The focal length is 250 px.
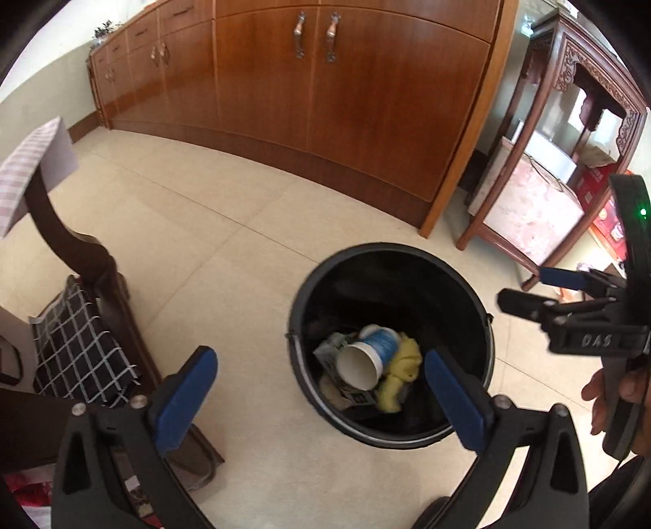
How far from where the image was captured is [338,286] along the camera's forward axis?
0.325 meters

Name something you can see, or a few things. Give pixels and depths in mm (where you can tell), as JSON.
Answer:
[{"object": "blue-and-white paper cup", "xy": [368, 356]}, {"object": "dark table leg", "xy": [77, 252]}, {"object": "yellow cloth", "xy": [401, 374], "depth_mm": 319}, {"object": "pale tiled floor", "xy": [228, 228], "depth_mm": 629}, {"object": "wooden sideboard", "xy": [326, 94], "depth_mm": 500}, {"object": "black bin", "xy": [391, 261], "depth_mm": 319}]

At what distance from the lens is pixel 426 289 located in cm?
33.4

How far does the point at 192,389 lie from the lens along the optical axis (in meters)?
0.080

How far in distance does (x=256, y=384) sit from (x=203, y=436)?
14.4 centimetres

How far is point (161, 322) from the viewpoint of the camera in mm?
466

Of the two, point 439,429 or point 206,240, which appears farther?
point 206,240

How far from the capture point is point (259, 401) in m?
0.406

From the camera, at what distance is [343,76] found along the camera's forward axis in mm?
442

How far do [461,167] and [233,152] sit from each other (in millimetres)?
781

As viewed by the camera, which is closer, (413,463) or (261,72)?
(413,463)

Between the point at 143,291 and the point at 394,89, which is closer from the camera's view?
the point at 394,89

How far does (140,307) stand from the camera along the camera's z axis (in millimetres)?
478

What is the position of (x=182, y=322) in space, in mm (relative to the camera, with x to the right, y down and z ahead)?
(-291, 96, 474)

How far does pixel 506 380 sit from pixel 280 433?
53.3 centimetres

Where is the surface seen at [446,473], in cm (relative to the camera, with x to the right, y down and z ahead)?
(25.6, 39.3, 33.1)

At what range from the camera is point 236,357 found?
17.61 inches

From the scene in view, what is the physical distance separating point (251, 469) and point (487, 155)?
1.162 metres
